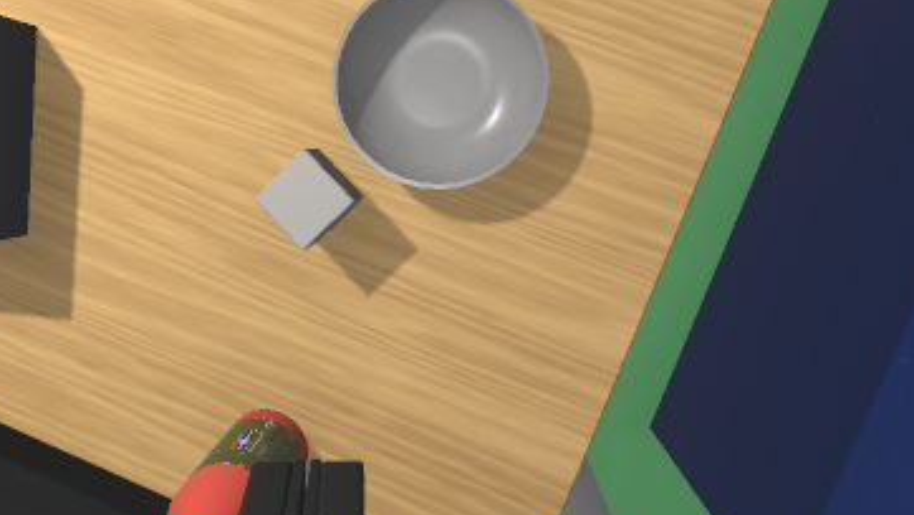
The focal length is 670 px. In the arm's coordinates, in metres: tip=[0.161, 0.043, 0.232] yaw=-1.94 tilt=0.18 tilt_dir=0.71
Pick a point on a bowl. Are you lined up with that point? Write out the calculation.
Bowl: at (440, 79)
Going straight down, the gripper lands at: (410, 261)
Gap right in the image ≈ 0.020 m
Gap up in the image ≈ 0.116 m
Image right, in the arm's axes = (cos(yaw), sin(yaw)) = (cos(-1.94), sin(-1.94)) = (-0.361, -0.933)
Image up, in the arm's axes = (-sin(yaw), cos(yaw)) = (0.933, -0.361)
Move = gap right * image right + gap up * image up = 0.020 * (-0.361, -0.933) + 0.116 * (0.933, -0.361) = (0.101, -0.061) m
Target = tip + move = (0.161, 0.043) + (0.101, -0.061) = (0.262, -0.018) m
Distance to move = sqrt(0.101^2 + (-0.061)^2) = 0.118 m
Lined up (within 0.02 m)? 0.118 >= 0.02, so no
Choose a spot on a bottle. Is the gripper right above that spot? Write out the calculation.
Bottle: at (218, 501)
Going straight down, the gripper lands at: (410, 261)
Gap right in the image ≈ -0.092 m
Gap up in the image ≈ -0.109 m
Image right, in the arm's axes = (cos(yaw), sin(yaw)) = (cos(-1.94), sin(-1.94)) = (-0.361, -0.933)
Image up, in the arm's axes = (-sin(yaw), cos(yaw)) = (0.933, -0.361)
Move = gap right * image right + gap up * image up = -0.092 * (-0.361, -0.933) + (-0.109) * (0.933, -0.361) = (-0.068, 0.125) m
Target = tip + move = (0.161, 0.043) + (-0.068, 0.125) = (0.093, 0.168) m
Distance to move = sqrt((-0.068)^2 + 0.125^2) = 0.142 m
Lined up (within 0.02 m)? 0.142 >= 0.02, so no
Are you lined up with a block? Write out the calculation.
Block: at (309, 198)
Going straight down, the gripper lands at: (410, 261)
Gap right in the image ≈ -0.057 m
Gap up in the image ≈ 0.044 m
Image right, in the arm's axes = (cos(yaw), sin(yaw)) = (cos(-1.94), sin(-1.94)) = (-0.361, -0.933)
Image up, in the arm's axes = (-sin(yaw), cos(yaw)) = (0.933, -0.361)
Move = gap right * image right + gap up * image up = -0.057 * (-0.361, -0.933) + 0.044 * (0.933, -0.361) = (0.062, 0.037) m
Target = tip + move = (0.161, 0.043) + (0.062, 0.037) = (0.223, 0.080) m
Distance to move = sqrt(0.062^2 + 0.037^2) = 0.072 m
Lined up (within 0.02 m)? 0.072 >= 0.02, so no
